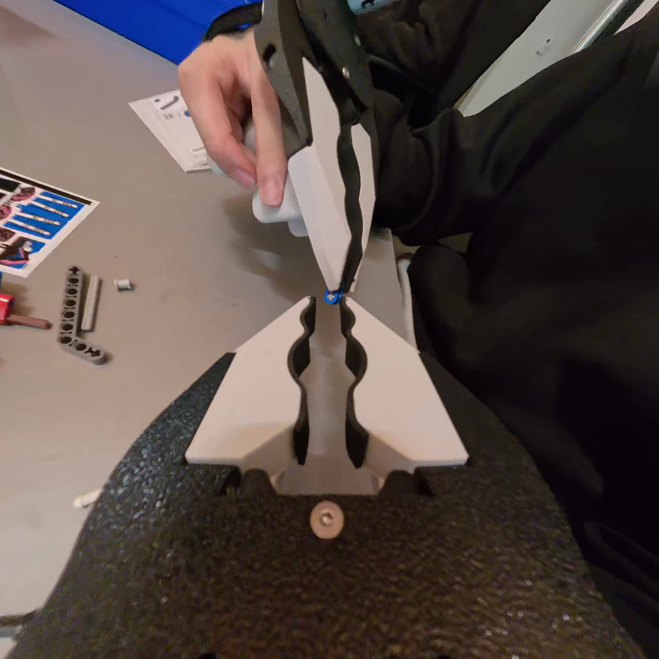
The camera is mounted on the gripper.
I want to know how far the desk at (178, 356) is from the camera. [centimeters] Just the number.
17.4
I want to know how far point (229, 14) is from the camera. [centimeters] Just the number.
14.1
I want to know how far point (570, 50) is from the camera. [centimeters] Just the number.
279.0
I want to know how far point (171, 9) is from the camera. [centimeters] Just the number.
30.9
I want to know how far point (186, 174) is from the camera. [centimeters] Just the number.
25.9
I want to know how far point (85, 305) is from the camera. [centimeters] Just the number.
16.6
